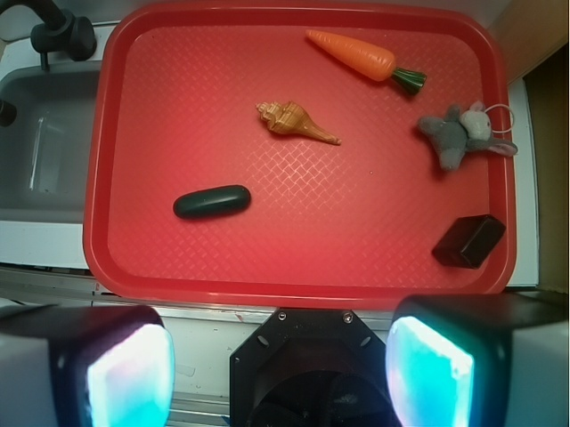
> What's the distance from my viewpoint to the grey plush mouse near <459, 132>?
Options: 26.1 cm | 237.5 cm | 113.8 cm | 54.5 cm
26.1 cm
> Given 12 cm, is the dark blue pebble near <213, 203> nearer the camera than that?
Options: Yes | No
No
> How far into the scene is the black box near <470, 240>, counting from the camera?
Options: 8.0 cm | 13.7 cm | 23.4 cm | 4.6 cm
23.4 cm
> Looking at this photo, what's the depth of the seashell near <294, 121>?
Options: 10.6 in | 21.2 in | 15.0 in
10.6 in
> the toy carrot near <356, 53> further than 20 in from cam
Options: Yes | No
No
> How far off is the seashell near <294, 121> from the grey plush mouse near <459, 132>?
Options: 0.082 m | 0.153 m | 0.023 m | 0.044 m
0.153 m
